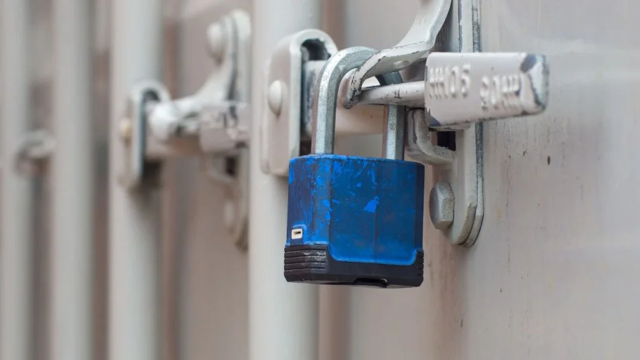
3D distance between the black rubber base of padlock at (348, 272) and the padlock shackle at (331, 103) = 7.5 centimeters
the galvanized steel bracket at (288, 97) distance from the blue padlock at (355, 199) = 10.9 centimeters
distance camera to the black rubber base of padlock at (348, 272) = 57.3 centimeters
